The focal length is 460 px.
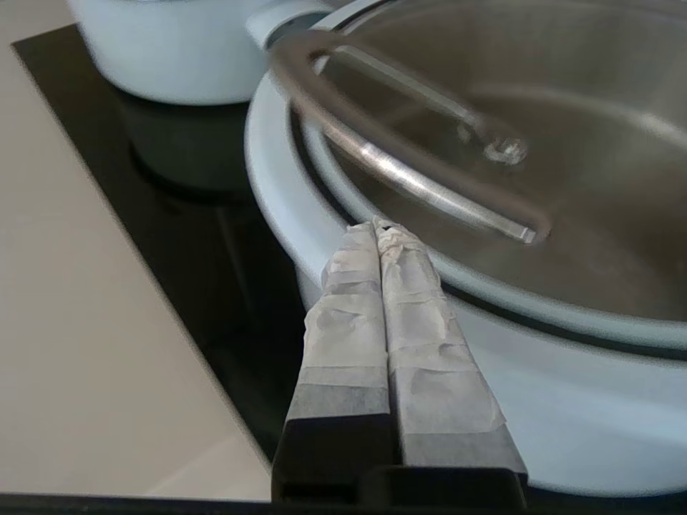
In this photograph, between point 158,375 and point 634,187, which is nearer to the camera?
point 158,375

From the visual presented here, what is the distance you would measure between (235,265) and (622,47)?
1.039 ft

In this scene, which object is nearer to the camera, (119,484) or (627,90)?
(119,484)

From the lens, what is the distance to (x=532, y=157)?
35.1cm

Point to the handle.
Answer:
(409, 179)

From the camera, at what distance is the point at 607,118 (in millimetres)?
346

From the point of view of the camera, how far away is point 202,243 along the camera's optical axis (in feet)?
1.078

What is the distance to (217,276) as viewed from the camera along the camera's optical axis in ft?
1.014

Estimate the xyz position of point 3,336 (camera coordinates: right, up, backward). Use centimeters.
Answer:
(-21.9, -5.1, -29.1)

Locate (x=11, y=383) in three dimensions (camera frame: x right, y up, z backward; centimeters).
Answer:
(-19.7, -7.5, -26.9)

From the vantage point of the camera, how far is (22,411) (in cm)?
25.7

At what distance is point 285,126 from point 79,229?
8.68 inches

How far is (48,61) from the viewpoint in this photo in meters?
0.539

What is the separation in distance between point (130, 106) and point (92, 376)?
29.8cm

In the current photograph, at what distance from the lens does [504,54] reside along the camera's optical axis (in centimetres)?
35.0

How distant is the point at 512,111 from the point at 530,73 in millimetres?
32

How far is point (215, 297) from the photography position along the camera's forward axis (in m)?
0.298
